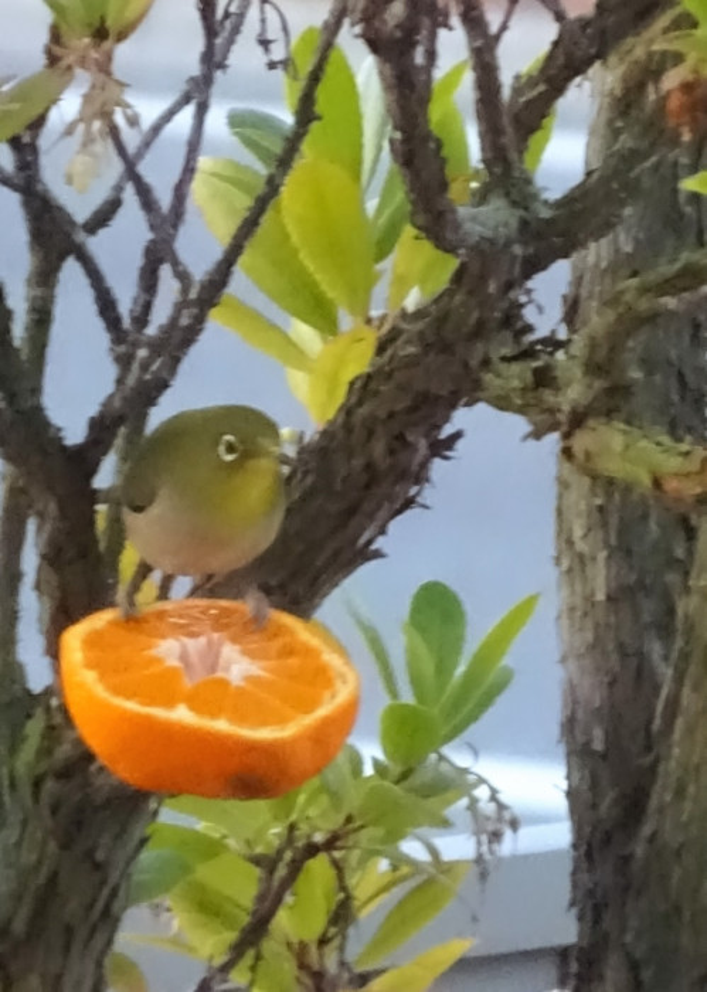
- What's the minimum gripper opening that fits around the bird at (203, 493)?
- 3.8 centimeters
- what depth is the bird at (203, 493) at
- Somewhere near 41.6 centimeters.
- how long is the halved orange actually, not in the image
- Probably 6.7 centimeters.
